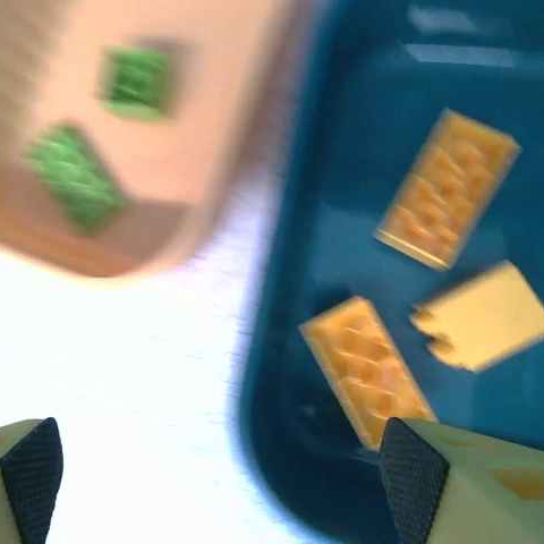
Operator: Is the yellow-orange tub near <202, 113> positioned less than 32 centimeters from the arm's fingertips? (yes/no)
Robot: Yes
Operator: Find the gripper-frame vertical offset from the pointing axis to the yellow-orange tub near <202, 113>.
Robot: Up: 4.4 centimeters
